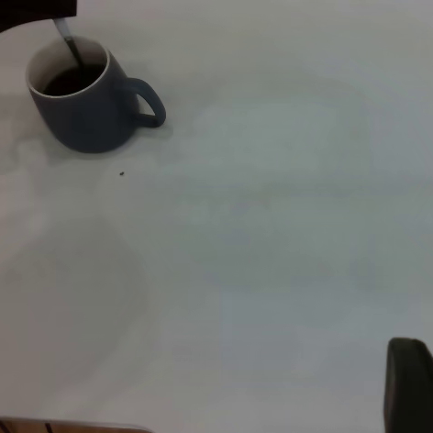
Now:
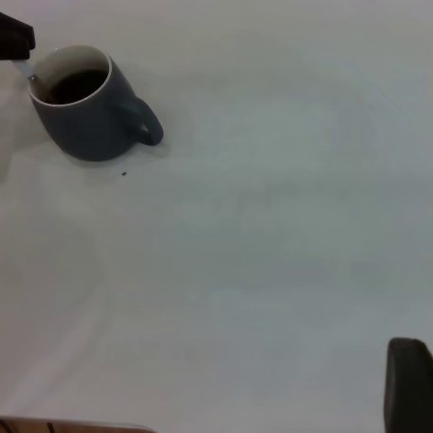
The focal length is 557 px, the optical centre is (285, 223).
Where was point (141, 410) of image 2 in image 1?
[138, 406]
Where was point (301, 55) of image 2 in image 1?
[303, 49]
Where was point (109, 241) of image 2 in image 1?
[107, 235]
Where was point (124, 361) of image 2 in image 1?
[121, 357]
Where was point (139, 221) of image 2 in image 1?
[138, 215]
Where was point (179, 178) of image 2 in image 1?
[178, 172]
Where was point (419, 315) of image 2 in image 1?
[419, 313]
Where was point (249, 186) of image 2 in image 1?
[249, 181]
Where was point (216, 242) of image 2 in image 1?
[216, 238]
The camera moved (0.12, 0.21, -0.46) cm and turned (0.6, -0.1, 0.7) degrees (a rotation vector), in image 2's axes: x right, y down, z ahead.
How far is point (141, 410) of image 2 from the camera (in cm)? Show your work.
Same point in image 1: (138, 406)
Lens distortion: small
Corrected for the turn = (138, 406) rotated by (-0.6, 0.1, -0.7) degrees = (141, 414)
Disparity in y = 414 − 410 = 4 px, too small to triangulate
Depth by eye ≈ 46.0 cm
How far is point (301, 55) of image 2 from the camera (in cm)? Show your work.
Same point in image 1: (303, 49)
Lens distortion: small
Corrected for the turn = (303, 49) rotated by (-0.6, 0.1, -0.7) degrees = (302, 55)
Disparity in x = 302 − 301 = 1 px, too small to triangulate
Depth by eye ≈ 66.4 cm
